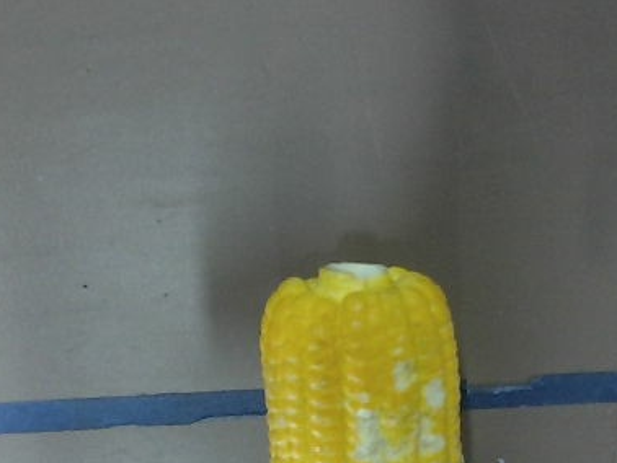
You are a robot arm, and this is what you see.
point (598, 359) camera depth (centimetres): 23
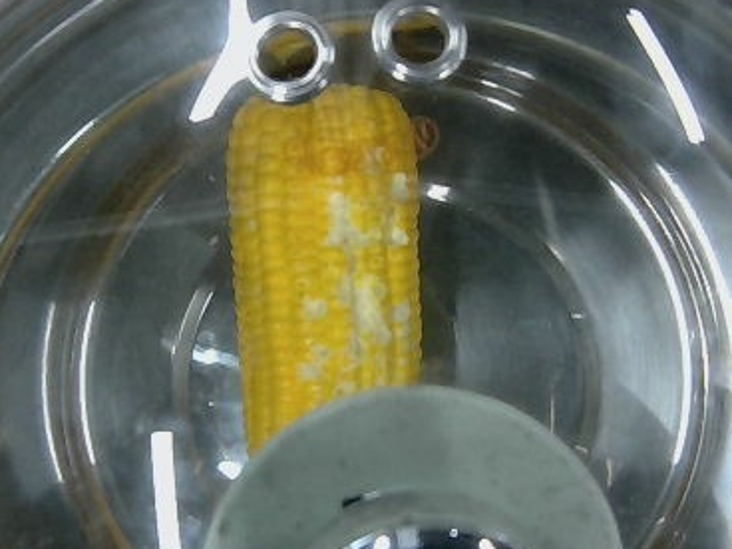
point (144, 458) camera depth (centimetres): 28
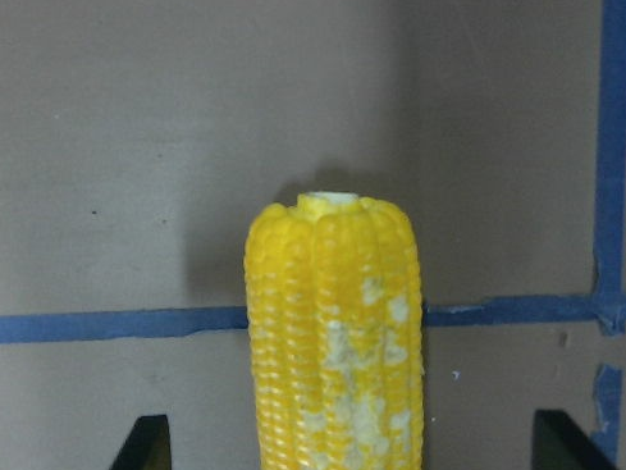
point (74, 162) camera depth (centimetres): 19
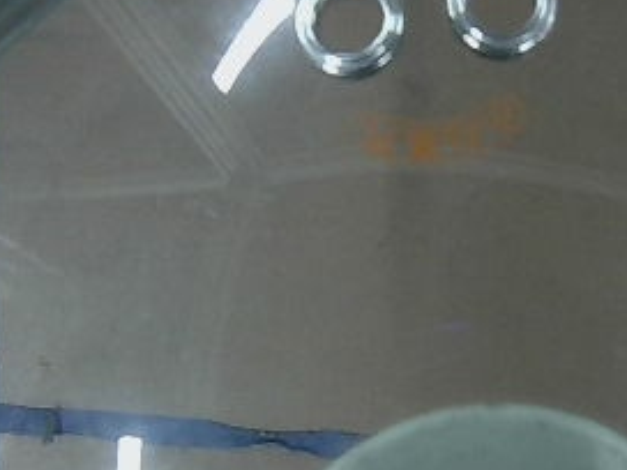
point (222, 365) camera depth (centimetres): 34
